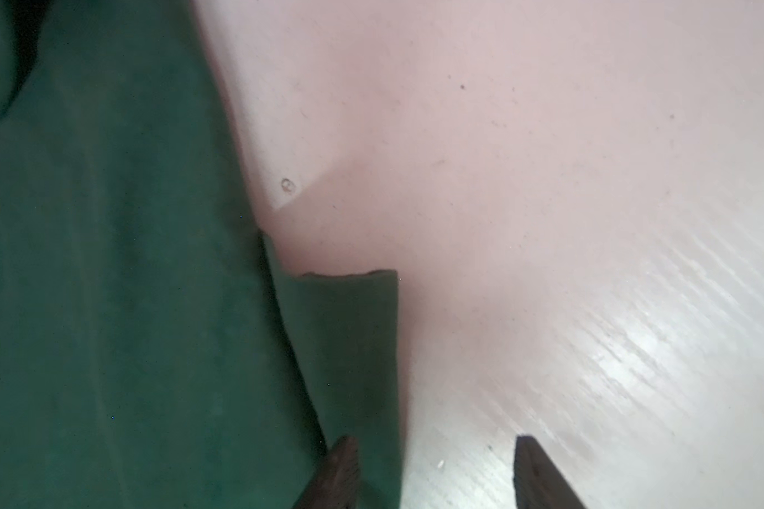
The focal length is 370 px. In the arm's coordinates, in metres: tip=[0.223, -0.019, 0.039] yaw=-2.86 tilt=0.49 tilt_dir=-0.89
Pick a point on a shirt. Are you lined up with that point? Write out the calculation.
Shirt: pixel (94, 316)
Going straight down, the gripper lands at: (446, 405)
Gap right in the picture ≈ -0.112 m
Gap up in the picture ≈ 0.029 m
Picture right, in the arm's axes = (cos(yaw), sin(yaw)) = (cos(-2.86), sin(-2.86)) = (-0.961, -0.278)
Picture up, in the arm's axes = (-sin(yaw), cos(yaw)) = (0.278, -0.961)
Move = gap right · picture right + gap up · picture up = -0.112 · (-0.961, -0.278) + 0.029 · (0.278, -0.961) = (0.116, 0.003) m
Target = tip + move = (0.223, -0.019) + (0.116, 0.003) = (0.339, -0.016) m
Length of the move = √(0.116² + 0.003²) = 0.116 m
Lined up (within 0.02 m)? 0.116 ≥ 0.02, so no
